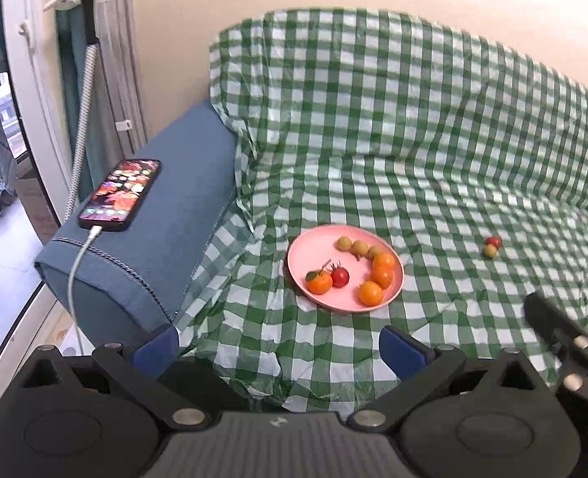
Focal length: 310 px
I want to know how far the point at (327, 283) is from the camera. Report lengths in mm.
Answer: 466 millimetres
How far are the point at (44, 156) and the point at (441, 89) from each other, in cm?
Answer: 129.9 centimetres
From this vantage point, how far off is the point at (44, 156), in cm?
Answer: 80.5 centimetres
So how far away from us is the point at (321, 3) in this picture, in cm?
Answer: 73.4 centimetres
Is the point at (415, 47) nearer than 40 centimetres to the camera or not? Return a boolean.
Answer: false
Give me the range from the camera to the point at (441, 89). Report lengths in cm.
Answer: 68.9 centimetres
